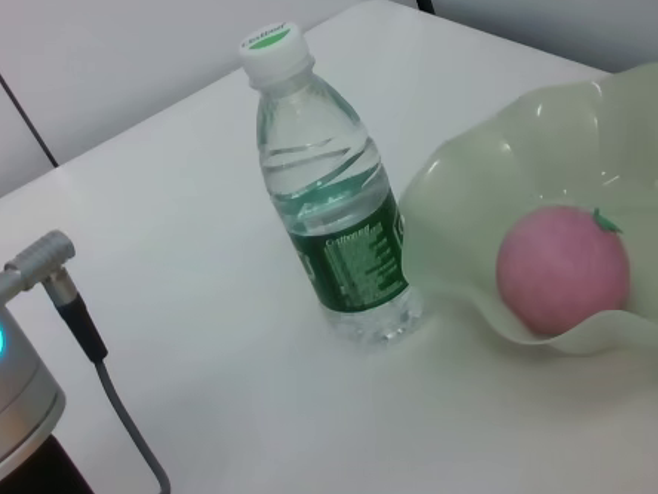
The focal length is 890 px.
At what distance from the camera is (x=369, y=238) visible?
449 millimetres

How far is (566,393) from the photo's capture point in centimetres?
42.0

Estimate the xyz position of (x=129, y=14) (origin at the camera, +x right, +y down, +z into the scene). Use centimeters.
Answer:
(-17.9, -21.0, 81.2)

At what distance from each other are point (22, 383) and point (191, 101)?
58.9 cm

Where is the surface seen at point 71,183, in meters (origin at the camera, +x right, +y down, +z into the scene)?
(-0.225, -0.056, 0.792)

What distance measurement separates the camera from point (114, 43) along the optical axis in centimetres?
82.1

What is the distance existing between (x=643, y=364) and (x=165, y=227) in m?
0.38

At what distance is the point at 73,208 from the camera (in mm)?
753

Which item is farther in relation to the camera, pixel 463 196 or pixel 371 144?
pixel 463 196

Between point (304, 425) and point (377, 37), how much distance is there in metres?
0.46

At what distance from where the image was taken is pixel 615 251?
422mm

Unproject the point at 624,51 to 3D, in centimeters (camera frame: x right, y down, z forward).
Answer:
(21.0, -13.9, 64.0)

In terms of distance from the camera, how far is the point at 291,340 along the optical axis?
1.705ft

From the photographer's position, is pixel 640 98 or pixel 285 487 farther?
pixel 640 98

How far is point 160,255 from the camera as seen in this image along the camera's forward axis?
0.65 meters

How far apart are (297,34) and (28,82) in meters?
0.47

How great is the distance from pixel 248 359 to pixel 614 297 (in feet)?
0.69

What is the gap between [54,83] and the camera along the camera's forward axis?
0.82m

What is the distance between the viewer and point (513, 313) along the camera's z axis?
43.2cm

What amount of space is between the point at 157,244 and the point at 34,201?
0.19m

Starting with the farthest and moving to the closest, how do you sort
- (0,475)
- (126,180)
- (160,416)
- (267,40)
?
(126,180) > (160,416) > (267,40) > (0,475)

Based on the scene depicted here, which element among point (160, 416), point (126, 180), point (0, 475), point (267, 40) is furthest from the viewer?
point (126, 180)

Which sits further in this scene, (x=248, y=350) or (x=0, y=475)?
(x=248, y=350)
